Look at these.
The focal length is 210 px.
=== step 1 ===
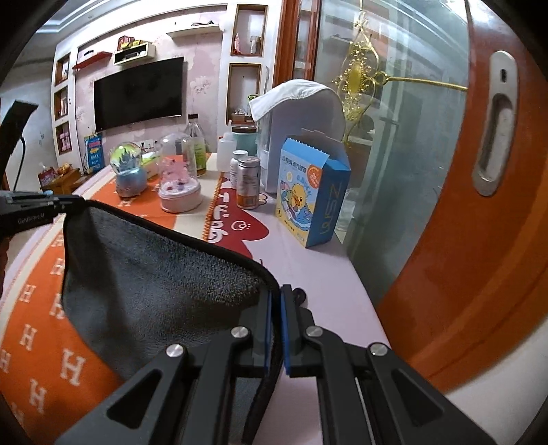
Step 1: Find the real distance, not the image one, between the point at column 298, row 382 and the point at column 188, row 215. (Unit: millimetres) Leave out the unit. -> 387
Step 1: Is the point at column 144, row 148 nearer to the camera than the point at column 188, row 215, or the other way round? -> point at column 188, row 215
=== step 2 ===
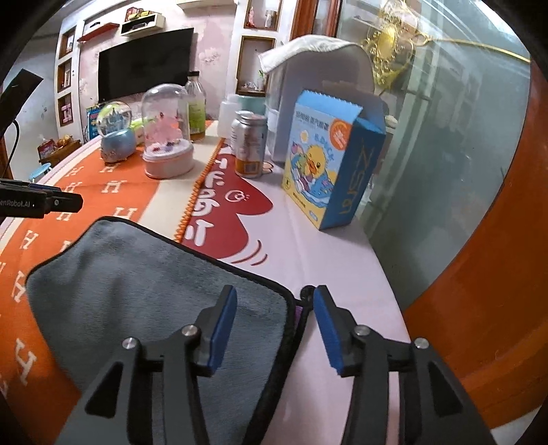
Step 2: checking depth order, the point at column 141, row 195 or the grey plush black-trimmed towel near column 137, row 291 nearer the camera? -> grey plush black-trimmed towel near column 137, row 291
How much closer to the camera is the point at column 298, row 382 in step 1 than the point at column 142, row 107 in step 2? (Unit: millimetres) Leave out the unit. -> 78
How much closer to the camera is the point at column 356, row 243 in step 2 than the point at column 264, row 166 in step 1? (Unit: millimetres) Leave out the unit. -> 206
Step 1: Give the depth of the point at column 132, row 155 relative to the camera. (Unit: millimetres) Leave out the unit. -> 450
